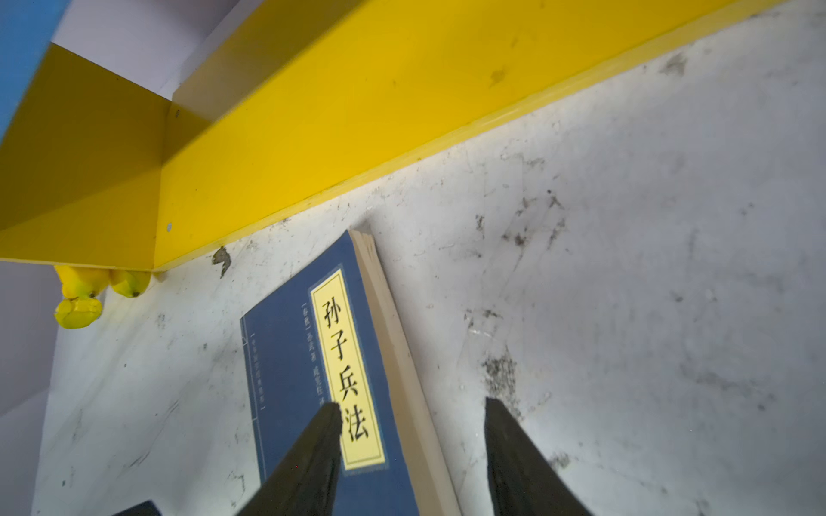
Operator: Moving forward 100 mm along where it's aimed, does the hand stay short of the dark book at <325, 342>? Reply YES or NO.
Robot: NO
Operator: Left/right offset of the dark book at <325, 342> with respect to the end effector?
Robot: left 49 mm
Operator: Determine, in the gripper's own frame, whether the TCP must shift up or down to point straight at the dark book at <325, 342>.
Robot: down
